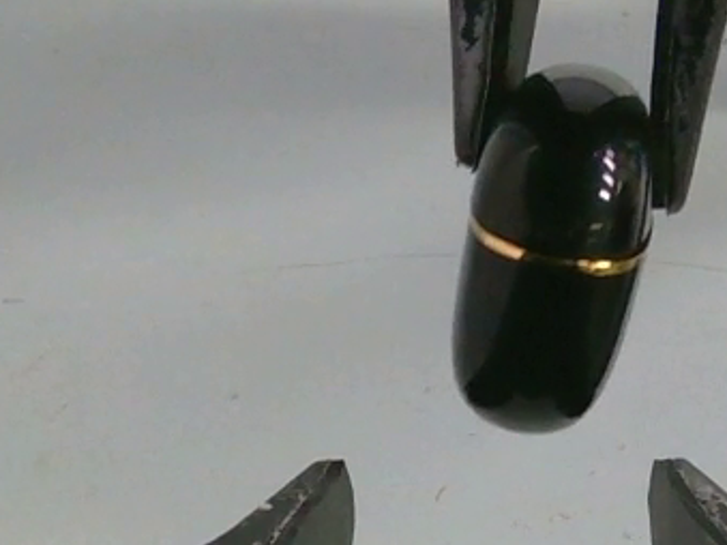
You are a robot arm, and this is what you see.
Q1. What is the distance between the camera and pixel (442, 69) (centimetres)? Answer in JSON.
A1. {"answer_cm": 51.0}

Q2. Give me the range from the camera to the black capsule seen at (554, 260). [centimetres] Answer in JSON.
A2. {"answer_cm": 10.7}

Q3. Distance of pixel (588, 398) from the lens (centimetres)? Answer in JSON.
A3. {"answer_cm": 11.5}

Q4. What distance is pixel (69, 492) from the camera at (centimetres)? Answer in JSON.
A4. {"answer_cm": 43.4}

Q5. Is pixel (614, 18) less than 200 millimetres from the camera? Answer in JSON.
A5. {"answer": false}

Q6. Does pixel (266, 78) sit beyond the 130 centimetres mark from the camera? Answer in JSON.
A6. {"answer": false}

